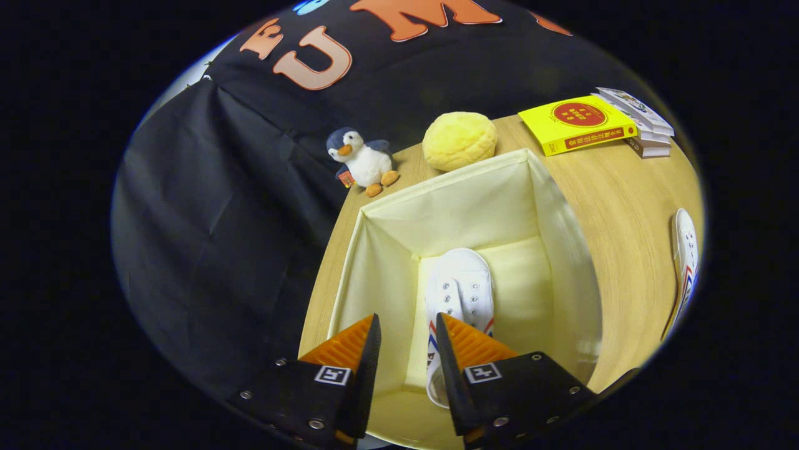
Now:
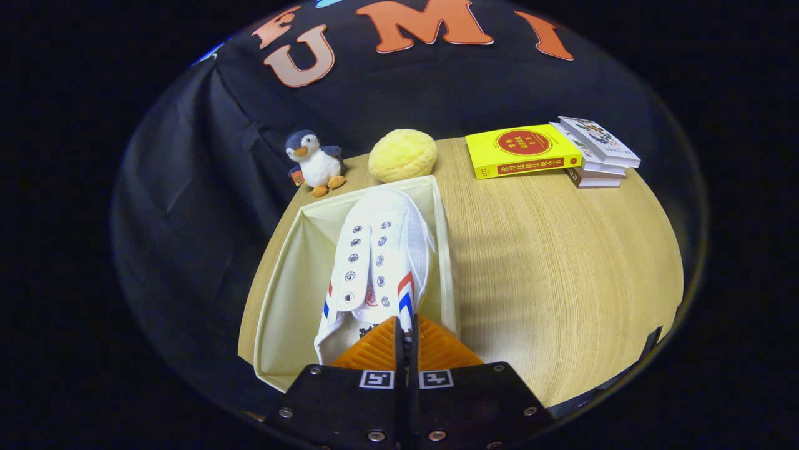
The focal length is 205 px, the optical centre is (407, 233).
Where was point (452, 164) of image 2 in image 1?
[514, 143]
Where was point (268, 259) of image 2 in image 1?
[328, 268]
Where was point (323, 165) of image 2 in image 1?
[372, 162]
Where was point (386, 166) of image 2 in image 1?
[445, 152]
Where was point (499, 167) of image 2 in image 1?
[567, 141]
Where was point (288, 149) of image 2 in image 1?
[330, 149]
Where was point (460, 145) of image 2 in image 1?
[514, 123]
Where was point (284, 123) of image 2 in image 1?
[318, 127]
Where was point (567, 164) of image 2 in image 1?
[626, 133]
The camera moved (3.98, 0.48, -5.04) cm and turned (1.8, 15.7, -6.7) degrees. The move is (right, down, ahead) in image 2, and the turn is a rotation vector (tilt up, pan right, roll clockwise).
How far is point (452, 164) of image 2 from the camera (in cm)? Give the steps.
Match in image 1: (514, 143)
Lens distortion: too large to triangulate
Estimated depth ≈ 49.2 cm
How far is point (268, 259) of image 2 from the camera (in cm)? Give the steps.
Match in image 1: (328, 268)
Lens distortion: too large to triangulate
Estimated depth ≈ 47.1 cm
